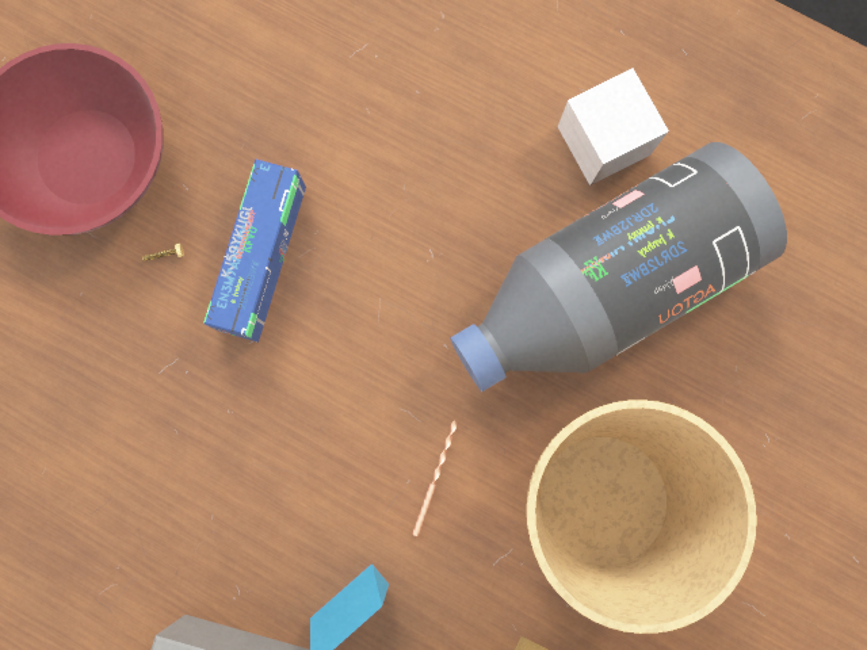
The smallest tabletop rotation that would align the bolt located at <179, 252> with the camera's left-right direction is 13°.
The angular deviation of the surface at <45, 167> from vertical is 89°.
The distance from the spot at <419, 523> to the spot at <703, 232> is 19.5 centimetres.
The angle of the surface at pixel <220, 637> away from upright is 0°.
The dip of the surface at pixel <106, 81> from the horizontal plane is 54°.
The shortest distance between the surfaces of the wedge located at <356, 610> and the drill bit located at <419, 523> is 2.5 centimetres.
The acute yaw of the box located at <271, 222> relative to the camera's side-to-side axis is 74°.
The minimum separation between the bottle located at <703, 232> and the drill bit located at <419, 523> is 2.7 centimetres.
